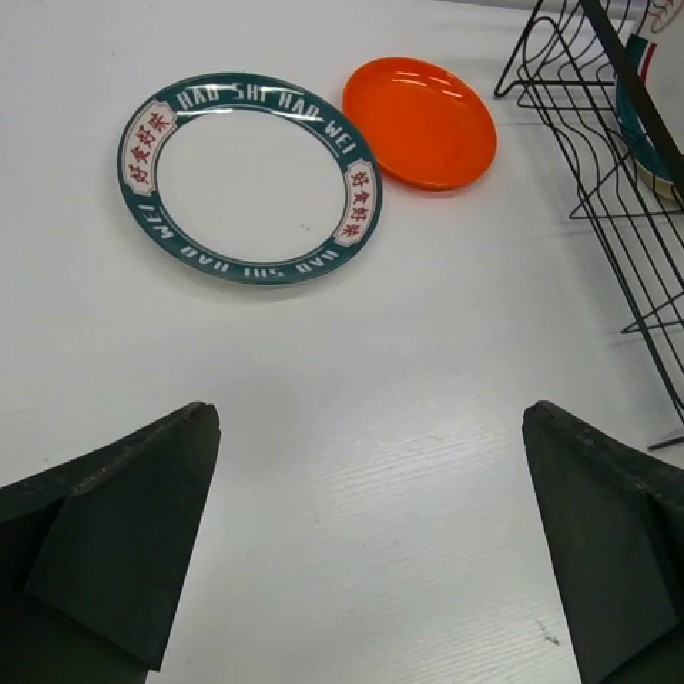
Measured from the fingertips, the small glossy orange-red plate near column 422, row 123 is 44.2 centimeters away.
